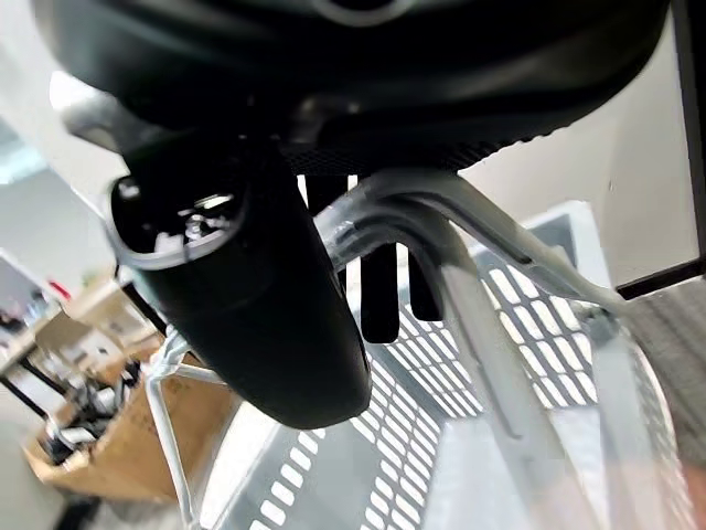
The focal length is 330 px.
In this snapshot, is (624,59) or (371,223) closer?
(624,59)

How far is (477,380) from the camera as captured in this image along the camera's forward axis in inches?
3.57

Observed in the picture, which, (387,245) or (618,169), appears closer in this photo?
(387,245)

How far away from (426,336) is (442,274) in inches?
11.99

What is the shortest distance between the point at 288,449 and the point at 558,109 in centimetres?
32.5

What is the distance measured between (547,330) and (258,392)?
326 millimetres

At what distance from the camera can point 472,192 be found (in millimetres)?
85

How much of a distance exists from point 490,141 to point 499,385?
0.06m

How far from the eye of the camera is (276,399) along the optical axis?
0.07 metres

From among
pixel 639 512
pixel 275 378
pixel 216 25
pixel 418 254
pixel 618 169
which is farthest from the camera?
pixel 618 169

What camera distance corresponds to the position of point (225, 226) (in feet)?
0.17

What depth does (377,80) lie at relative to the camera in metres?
0.06

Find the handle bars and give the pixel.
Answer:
(487, 321)

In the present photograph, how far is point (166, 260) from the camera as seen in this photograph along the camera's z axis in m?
0.05

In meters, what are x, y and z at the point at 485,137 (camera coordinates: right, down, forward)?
(0.027, -0.028, 0.068)

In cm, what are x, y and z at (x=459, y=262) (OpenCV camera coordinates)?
(2.8, -0.4, 8.7)

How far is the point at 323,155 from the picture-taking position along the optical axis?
2.78 inches

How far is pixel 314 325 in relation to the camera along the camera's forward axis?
0.215 feet
